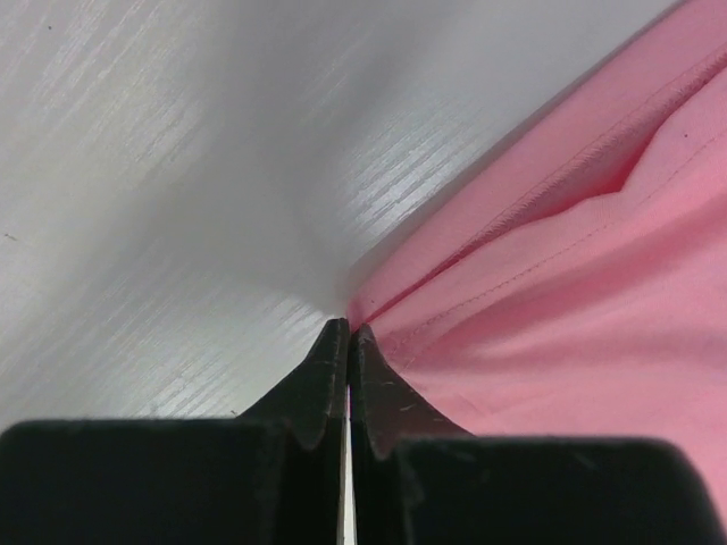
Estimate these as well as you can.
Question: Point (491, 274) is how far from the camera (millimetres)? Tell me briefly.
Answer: In this image, the depth of point (491, 274) is roughly 152mm.

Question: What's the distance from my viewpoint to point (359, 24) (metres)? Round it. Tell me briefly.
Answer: The estimated depth of point (359, 24) from the camera is 0.12m.

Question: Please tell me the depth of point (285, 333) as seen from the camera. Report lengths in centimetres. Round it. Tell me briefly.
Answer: Looking through the camera, point (285, 333) is about 16cm away.

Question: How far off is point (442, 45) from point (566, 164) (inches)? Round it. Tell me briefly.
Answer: Measured point to point, point (566, 164) and point (442, 45) are 2in apart.

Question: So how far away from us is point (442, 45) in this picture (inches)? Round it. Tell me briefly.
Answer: Along the camera's viewing axis, point (442, 45) is 5in out.

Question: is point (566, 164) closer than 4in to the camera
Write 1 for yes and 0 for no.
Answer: 0

